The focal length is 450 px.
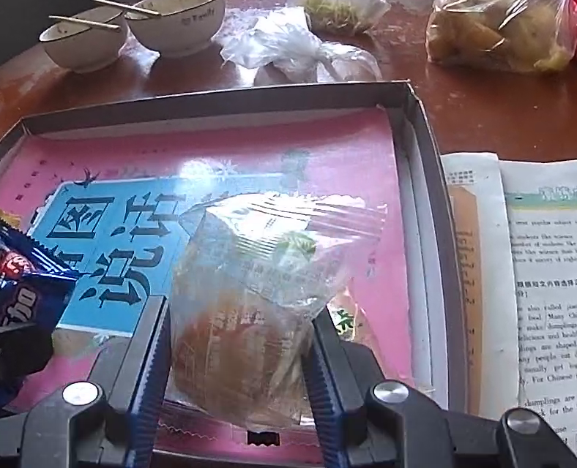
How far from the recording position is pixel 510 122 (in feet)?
0.970

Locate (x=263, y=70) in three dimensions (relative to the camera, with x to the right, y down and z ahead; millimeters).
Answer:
(-21, -153, 403)

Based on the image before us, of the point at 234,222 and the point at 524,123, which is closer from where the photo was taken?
the point at 234,222

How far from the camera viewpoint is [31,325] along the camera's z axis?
13.6 centimetres

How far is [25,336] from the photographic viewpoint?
13.3 cm

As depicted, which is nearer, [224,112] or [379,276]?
[379,276]

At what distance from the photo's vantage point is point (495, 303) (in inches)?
7.60

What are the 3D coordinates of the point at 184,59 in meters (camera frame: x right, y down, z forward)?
(-0.111, -0.188, 0.451)

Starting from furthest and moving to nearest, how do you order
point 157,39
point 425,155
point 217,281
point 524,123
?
point 157,39
point 524,123
point 425,155
point 217,281

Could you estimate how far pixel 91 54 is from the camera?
1.448 ft

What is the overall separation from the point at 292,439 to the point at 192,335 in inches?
1.87

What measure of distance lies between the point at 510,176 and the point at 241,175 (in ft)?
0.550

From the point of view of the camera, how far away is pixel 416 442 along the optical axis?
7.0cm

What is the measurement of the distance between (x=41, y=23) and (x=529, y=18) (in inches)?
43.83

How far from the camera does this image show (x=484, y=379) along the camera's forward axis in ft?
0.555

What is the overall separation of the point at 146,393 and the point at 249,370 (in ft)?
0.089

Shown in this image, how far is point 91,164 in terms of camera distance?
0.983 feet
